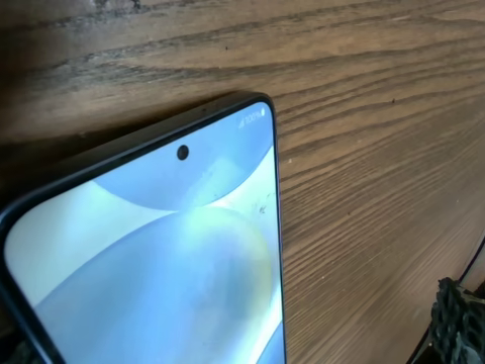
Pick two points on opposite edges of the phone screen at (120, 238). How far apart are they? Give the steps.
Actual span ~ 7.7 cm
Endpoints: (5, 244), (278, 232)
Apparent span = sqrt((278 - 5)**2 + (244 - 232)**2) = 273 px
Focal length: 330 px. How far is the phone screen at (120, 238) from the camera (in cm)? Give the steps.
Depth = focal length * actual span / apparent span = 330 * 7.7 / 273 = 9.3 cm
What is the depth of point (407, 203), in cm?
20.5
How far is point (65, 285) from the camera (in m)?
0.070
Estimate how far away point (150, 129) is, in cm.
8.2
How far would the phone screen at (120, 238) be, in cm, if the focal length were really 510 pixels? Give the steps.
Depth = focal length * actual span / apparent span = 510 * 7.7 / 273 = 14.4 cm
